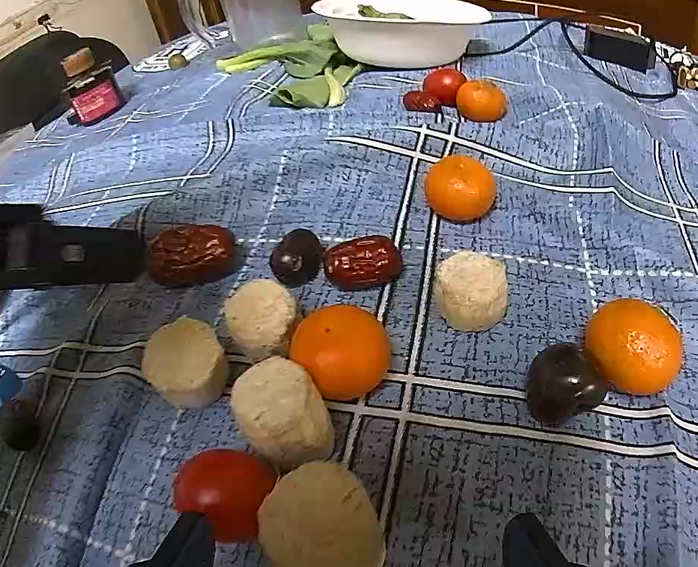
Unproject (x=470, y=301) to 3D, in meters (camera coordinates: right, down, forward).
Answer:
(0.043, 0.006, 0.161)

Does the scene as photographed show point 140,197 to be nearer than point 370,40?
Yes

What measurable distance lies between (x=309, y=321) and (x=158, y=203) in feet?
0.437

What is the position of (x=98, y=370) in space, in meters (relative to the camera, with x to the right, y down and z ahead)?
(-0.114, 0.034, 0.185)

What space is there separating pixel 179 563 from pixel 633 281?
0.639 ft

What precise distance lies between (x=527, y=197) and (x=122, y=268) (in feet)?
0.600

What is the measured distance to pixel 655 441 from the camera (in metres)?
0.124

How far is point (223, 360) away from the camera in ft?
0.523

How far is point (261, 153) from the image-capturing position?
0.965ft

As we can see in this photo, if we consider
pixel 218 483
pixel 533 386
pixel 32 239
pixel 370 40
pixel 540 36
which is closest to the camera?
pixel 32 239

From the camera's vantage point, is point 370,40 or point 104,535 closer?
point 104,535

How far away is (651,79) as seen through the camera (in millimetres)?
355

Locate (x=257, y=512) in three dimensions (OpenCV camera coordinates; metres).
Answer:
(-0.026, 0.061, 0.113)

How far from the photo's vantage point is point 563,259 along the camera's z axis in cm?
19.2

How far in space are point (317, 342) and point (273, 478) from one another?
4.5 centimetres

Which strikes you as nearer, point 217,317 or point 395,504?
point 395,504

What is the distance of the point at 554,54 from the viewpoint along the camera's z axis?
39.1 cm

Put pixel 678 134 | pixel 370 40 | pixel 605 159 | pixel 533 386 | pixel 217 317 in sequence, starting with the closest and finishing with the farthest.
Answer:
pixel 533 386
pixel 217 317
pixel 605 159
pixel 678 134
pixel 370 40

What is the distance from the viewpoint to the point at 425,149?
9.73 inches

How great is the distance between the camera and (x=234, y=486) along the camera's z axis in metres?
0.115

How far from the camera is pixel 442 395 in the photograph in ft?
0.501

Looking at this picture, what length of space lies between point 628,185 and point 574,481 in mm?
176

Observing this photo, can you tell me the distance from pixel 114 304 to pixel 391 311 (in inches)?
5.37
